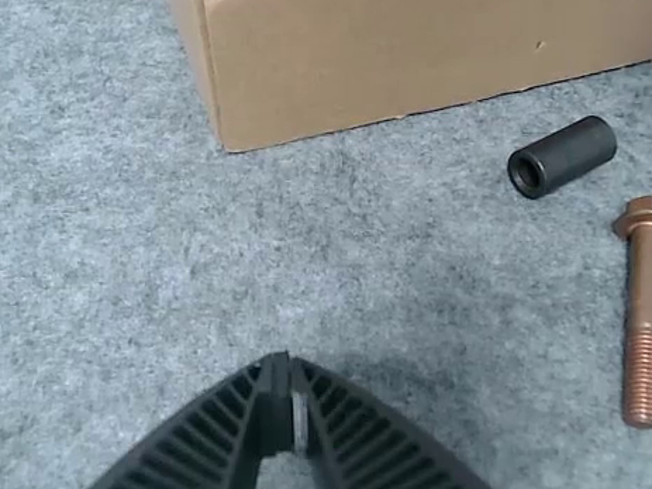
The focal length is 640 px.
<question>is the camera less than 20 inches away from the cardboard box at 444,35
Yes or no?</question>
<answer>yes</answer>
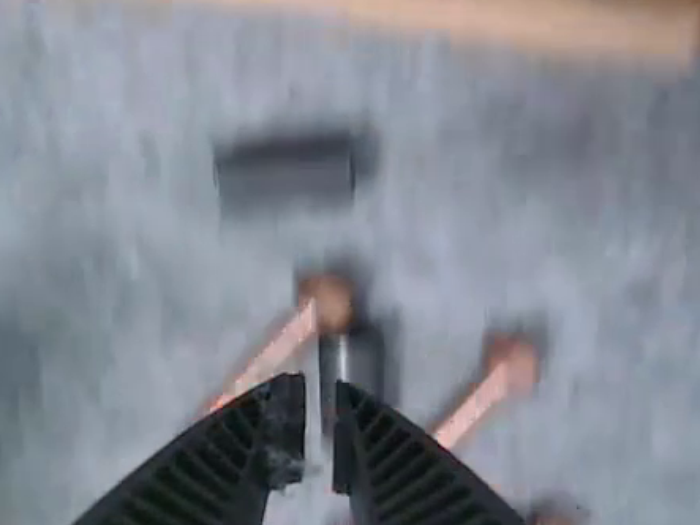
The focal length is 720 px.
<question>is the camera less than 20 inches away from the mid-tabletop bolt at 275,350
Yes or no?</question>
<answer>yes</answer>
